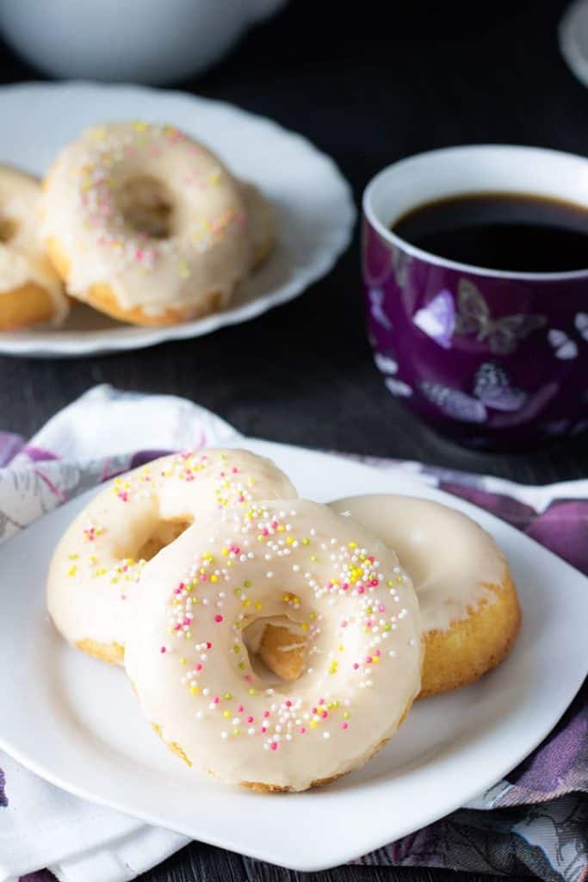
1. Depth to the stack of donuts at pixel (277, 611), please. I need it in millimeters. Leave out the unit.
534
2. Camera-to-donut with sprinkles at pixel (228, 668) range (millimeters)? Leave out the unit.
518
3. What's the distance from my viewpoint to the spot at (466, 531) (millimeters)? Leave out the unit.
580
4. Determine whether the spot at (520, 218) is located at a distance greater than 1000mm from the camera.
no
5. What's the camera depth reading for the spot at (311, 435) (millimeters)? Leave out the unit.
716
